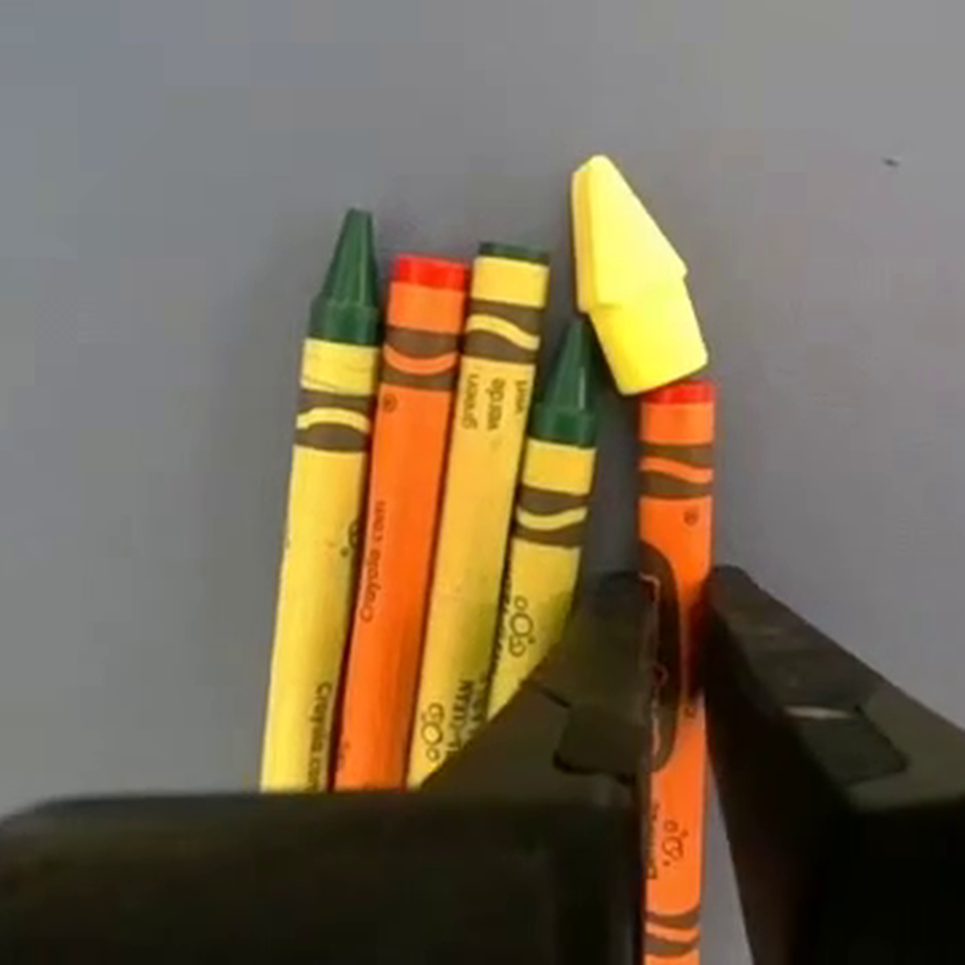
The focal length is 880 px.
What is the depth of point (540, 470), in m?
0.099
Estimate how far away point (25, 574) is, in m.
0.099
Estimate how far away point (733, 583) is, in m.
0.101
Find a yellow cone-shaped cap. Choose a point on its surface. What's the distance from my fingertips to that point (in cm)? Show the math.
Where the fingertips would meet: at (675, 628), depth ~ 10.9 cm
Yellow cone-shaped cap: at (633, 269), depth ~ 9.4 cm
Forward = object depth - fingertip depth = 9.4 - 10.9 = -1.5 cm
Right of the fingertips ~ -0.6 cm
Down from the fingertips ~ -4.1 cm
Total distance = sqrt(forward**2 + right**2 + down**2) = sqrt((-1.5)**2 + (-0.6)**2 + (-4.1)**2) = 4.4 cm
